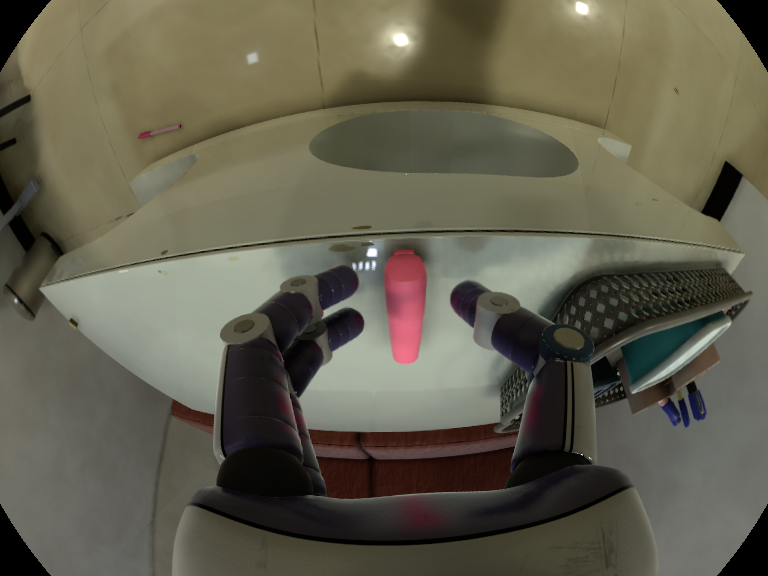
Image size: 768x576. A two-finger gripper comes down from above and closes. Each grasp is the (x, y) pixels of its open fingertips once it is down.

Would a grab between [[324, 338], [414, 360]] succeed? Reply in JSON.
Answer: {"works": false, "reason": "misses"}

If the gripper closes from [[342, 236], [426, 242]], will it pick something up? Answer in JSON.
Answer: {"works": false, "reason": "slips"}

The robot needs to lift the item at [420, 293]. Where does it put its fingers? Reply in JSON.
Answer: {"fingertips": [[372, 310], [438, 308]]}

